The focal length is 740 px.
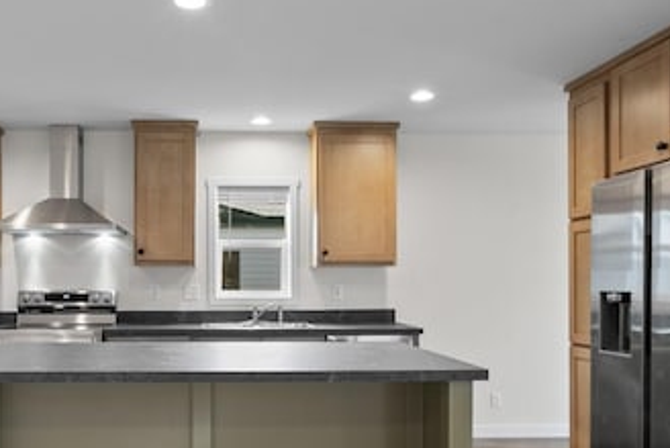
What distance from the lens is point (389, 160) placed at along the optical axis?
5.54 m

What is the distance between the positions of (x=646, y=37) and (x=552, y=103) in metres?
1.30

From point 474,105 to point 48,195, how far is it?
3131 mm

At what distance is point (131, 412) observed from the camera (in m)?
2.73

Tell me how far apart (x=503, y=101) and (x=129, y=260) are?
9.41 feet

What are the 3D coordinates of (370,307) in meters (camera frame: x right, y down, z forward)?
(0.26, 0.65, 5.77)

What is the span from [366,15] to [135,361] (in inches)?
70.7

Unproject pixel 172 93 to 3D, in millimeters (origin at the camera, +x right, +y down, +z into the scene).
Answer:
(-1004, -802, 4500)

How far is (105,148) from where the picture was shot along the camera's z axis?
5.51 meters

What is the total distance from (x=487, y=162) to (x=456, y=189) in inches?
12.6

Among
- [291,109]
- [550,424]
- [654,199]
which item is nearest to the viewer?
[654,199]

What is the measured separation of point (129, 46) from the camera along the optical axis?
3.57 meters

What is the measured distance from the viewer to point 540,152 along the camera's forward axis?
614cm

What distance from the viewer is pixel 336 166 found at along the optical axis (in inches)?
215

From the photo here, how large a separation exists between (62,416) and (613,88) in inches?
126

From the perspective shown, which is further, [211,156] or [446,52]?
[211,156]

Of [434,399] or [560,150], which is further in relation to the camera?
[560,150]

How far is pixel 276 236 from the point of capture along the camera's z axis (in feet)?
18.7

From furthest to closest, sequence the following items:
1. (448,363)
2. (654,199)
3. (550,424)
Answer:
(550,424)
(654,199)
(448,363)

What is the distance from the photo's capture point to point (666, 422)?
11.1 ft

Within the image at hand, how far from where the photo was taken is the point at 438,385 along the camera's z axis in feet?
9.08

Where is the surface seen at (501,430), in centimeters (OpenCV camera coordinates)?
(125, 159, 587)

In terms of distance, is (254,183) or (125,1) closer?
(125,1)
